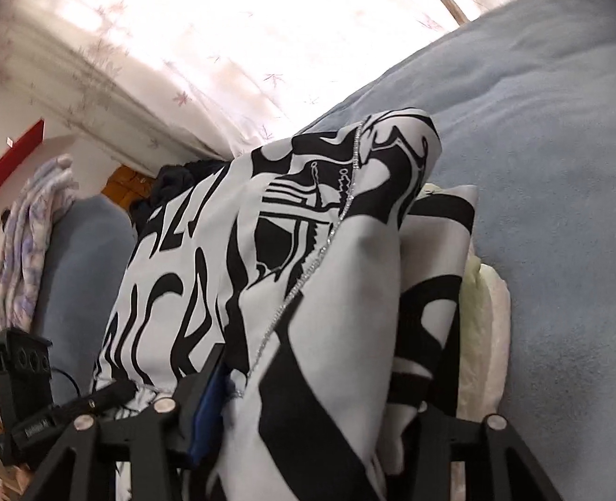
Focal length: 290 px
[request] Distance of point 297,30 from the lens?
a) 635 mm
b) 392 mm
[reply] a
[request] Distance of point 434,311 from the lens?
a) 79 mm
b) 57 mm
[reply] a
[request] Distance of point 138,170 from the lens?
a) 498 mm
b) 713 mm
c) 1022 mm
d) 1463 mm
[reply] c
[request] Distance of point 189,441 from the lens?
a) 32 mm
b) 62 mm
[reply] b
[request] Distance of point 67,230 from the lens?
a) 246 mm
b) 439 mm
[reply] b
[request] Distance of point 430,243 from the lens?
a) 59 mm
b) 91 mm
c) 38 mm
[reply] b
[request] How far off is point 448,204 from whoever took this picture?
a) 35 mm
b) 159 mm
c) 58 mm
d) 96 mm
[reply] d
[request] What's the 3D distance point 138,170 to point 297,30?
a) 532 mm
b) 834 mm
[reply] b
